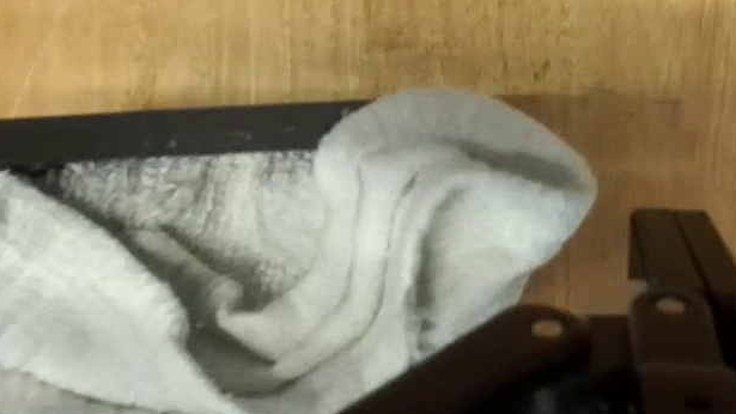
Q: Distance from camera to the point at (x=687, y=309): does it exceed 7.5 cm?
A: Yes.
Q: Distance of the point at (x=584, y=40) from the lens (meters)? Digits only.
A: 0.303
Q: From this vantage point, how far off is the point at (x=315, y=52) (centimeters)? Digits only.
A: 32.3
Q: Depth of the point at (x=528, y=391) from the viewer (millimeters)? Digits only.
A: 109
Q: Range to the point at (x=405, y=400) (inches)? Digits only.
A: 4.2
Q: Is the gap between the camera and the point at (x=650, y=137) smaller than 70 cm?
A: Yes.
